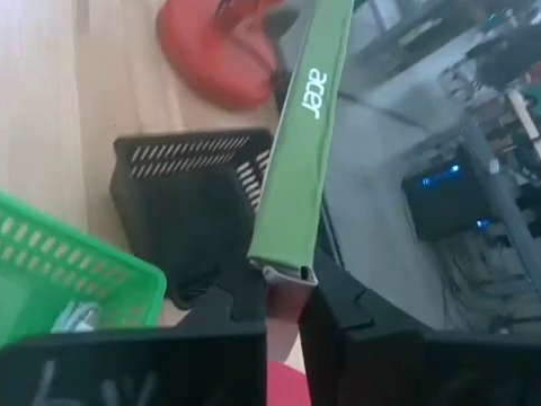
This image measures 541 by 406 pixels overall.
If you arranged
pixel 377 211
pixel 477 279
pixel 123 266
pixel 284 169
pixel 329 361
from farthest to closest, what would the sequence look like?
pixel 477 279, pixel 377 211, pixel 123 266, pixel 284 169, pixel 329 361

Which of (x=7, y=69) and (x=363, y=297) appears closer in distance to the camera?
(x=363, y=297)

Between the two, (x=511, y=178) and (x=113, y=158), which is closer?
(x=113, y=158)

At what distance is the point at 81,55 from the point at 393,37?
317.4 centimetres

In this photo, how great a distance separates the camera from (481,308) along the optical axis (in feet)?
10.044

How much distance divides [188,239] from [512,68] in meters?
3.201

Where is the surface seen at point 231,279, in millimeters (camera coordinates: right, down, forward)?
(-8, 16, 76)

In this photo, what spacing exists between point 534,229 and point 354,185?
1574 millimetres

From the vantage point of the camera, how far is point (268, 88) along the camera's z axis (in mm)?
409

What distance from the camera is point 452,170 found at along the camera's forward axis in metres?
2.764

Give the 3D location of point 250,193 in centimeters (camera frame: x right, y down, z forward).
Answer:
(-1.9, -0.9, 34.1)

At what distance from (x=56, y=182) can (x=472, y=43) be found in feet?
10.581

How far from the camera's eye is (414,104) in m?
3.103

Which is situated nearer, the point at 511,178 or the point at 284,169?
the point at 284,169

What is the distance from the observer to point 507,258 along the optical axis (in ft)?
9.800

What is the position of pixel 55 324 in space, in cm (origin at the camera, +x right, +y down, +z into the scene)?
(-11.7, 6.6, 18.9)

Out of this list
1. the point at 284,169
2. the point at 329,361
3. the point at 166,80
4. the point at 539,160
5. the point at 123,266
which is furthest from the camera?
the point at 539,160

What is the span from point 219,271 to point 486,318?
335.1 centimetres

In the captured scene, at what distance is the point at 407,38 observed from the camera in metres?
2.962

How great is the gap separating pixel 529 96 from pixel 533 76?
0.716 ft

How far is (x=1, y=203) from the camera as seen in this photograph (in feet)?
0.522

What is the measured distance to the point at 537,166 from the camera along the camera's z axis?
2.870 m

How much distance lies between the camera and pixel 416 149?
11.013 ft
